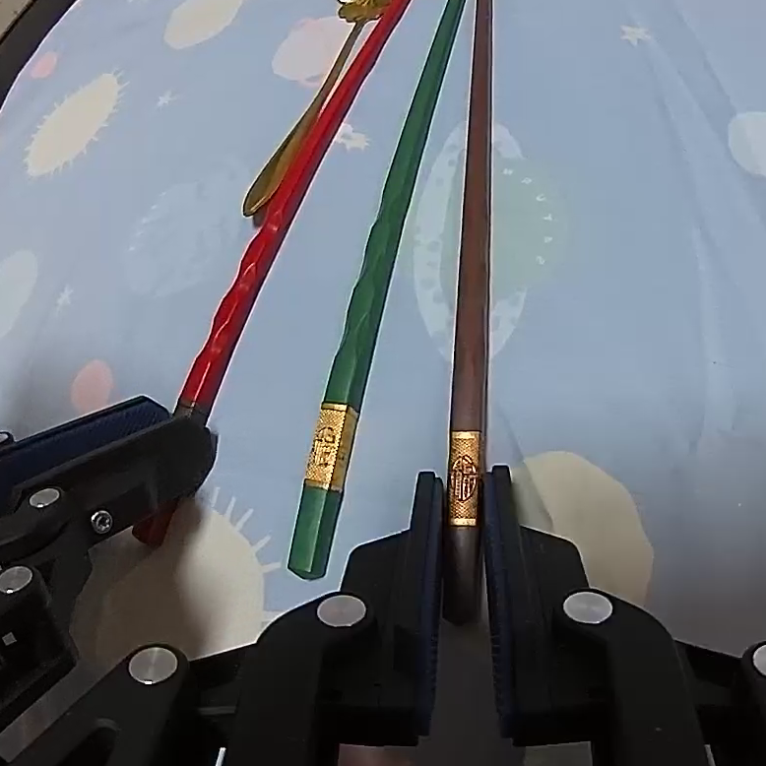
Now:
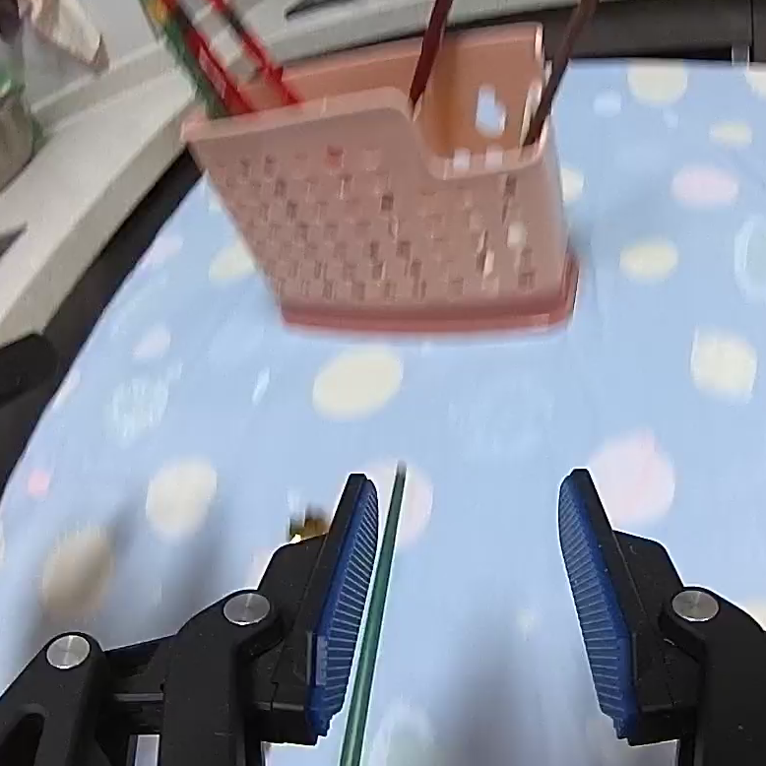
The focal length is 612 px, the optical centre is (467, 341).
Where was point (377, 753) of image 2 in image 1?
[438, 176]
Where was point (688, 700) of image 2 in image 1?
on the gripper
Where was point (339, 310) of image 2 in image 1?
out of view
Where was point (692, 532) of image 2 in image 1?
out of view
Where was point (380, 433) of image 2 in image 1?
out of view
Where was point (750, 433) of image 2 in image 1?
out of view
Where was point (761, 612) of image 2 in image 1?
out of view
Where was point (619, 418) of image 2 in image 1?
out of view
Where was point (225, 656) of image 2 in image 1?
on the gripper
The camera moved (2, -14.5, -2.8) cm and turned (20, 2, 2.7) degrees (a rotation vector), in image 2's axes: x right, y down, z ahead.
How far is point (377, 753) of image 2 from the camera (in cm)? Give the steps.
Match in image 1: (438, 176)
Lens distortion: too large to triangulate
Estimated depth ≈ 19.4 cm
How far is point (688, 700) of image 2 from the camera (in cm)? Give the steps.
Match in image 1: it moves with the camera, so can't triangulate
Estimated depth ≈ 6.2 cm
